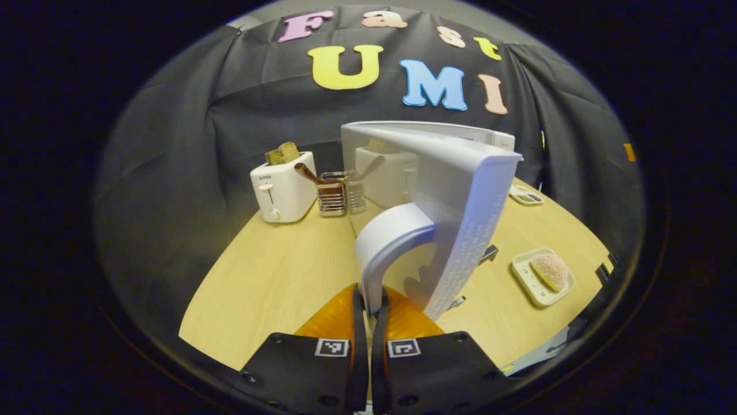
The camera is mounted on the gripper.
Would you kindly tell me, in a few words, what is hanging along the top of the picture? Colourful letters on black fabric
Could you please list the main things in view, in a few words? Toaster, bread, wire rack, table, colourful letters, food on a tray, white handled object, gripper
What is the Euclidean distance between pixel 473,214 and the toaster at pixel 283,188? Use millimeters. That's roughly 424 mm.
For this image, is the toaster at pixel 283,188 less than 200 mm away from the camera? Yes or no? No.
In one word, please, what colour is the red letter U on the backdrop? Yellow
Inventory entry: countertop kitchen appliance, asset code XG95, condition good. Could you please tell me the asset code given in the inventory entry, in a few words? XG95
